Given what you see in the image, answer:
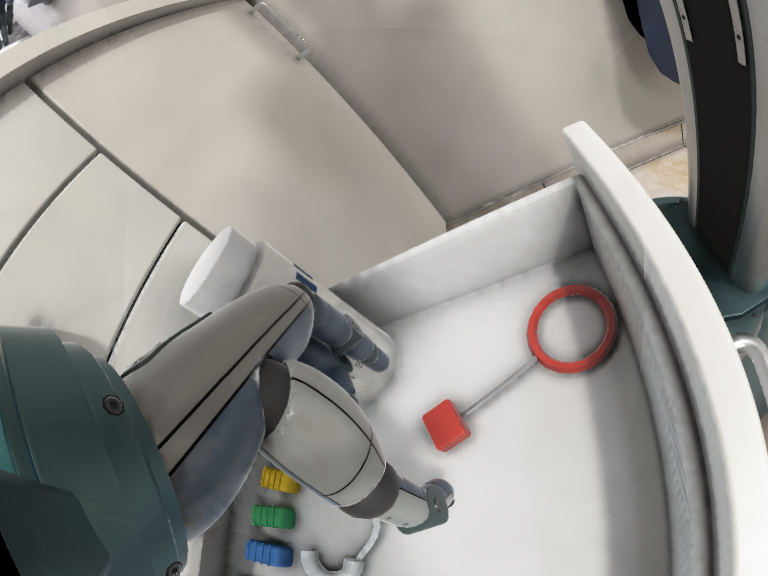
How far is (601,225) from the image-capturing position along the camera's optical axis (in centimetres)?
14.7

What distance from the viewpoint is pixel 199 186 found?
272 mm

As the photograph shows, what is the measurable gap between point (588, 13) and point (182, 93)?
752 mm

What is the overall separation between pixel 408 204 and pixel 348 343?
1.887ft

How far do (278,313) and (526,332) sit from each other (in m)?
0.17

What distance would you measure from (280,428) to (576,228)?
215mm

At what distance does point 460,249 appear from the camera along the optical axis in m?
0.22

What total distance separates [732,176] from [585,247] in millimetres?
288

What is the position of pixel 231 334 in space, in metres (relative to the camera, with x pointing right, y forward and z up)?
(-0.038, 0.077, -0.012)

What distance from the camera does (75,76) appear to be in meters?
0.16

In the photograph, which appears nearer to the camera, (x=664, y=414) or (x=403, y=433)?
(x=664, y=414)

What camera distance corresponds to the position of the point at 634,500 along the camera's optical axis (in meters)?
0.11

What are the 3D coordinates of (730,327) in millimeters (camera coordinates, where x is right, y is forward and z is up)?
(500, 288, -57)

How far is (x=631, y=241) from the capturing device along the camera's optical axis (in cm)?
12.2

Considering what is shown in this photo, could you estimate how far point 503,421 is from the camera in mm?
188

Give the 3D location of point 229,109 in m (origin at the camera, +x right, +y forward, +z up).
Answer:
(-0.188, 0.334, 0.218)

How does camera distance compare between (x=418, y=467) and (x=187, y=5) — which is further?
(x=187, y=5)

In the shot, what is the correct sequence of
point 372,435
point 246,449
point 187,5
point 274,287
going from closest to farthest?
point 246,449
point 372,435
point 274,287
point 187,5

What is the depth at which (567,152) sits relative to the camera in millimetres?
703

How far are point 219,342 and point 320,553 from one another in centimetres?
23.9

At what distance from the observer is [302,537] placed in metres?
0.22

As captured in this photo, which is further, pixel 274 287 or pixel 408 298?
pixel 408 298

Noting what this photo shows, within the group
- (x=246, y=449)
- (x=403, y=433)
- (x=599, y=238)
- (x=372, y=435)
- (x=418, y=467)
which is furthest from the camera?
(x=403, y=433)
